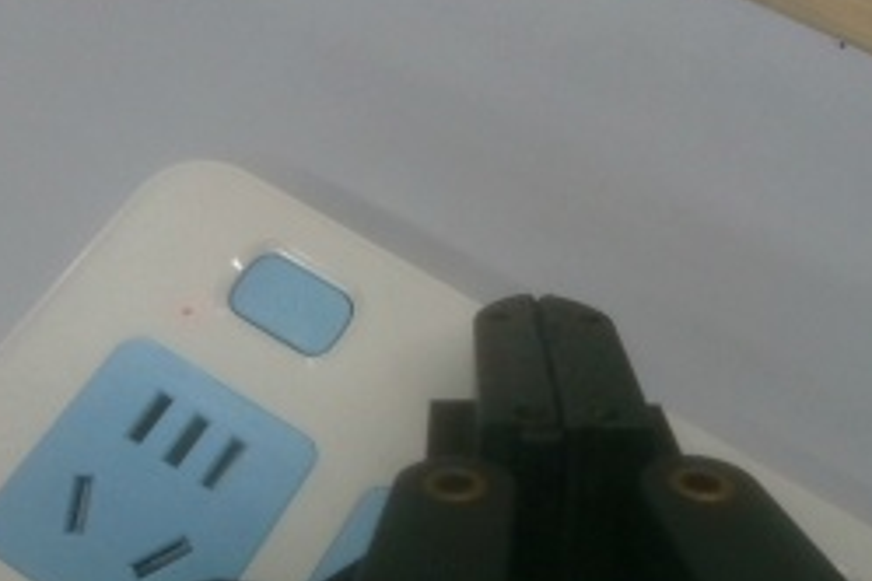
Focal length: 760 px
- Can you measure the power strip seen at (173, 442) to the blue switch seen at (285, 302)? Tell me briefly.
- I get 2.6 cm.
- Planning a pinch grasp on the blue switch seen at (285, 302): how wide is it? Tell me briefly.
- Around 1.1 cm across.
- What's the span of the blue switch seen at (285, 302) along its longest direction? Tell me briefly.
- Maybe 1.8 cm.
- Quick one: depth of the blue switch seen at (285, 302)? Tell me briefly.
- It's roughly 11.6 cm from the lens.
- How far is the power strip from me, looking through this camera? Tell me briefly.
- Approximately 10.7 cm.
